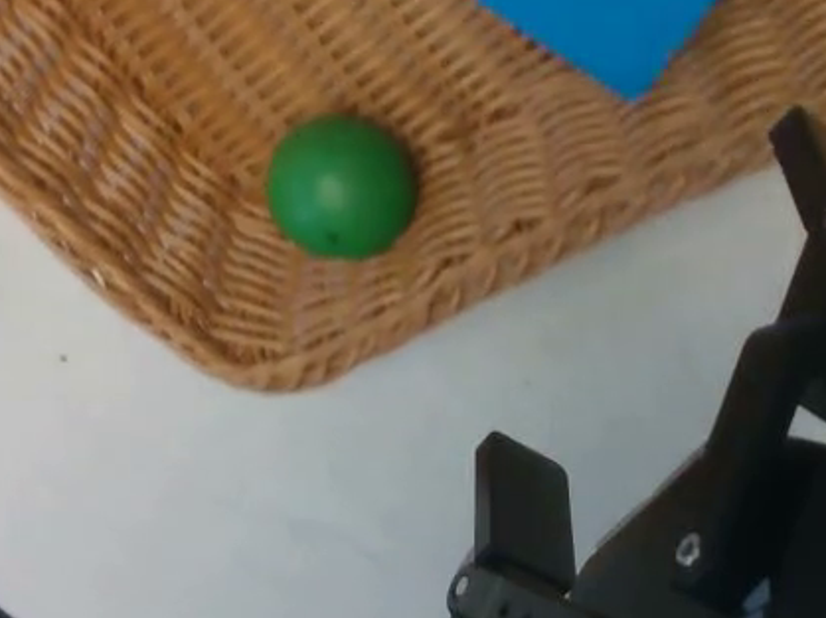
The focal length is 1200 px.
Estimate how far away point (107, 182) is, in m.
0.376
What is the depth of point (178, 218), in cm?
39.0
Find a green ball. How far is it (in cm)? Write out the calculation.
Location: (344, 186)
Endpoints: (265, 186), (417, 186)
Apparent span = 417 − 265 = 152 px
Physical span ≈ 4.5 cm
Depth = focal length × physical span / apparent span = 1200 × 4.5 / 152 = 35.5 cm
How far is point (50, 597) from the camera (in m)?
0.596
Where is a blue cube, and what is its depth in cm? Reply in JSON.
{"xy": [609, 18], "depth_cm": 28.6}
